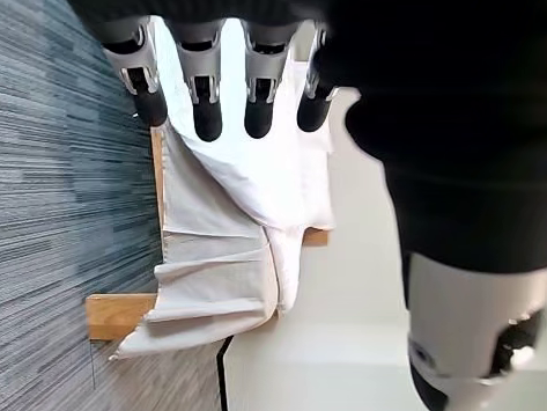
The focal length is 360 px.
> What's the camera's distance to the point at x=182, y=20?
Approx. 8.7 centimeters.
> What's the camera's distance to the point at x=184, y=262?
Approx. 90.4 centimeters.
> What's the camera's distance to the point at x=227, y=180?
Approx. 84.4 centimeters.
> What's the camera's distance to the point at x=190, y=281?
Approx. 91.1 centimeters.
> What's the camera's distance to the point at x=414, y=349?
Approx. 11.3 centimeters.
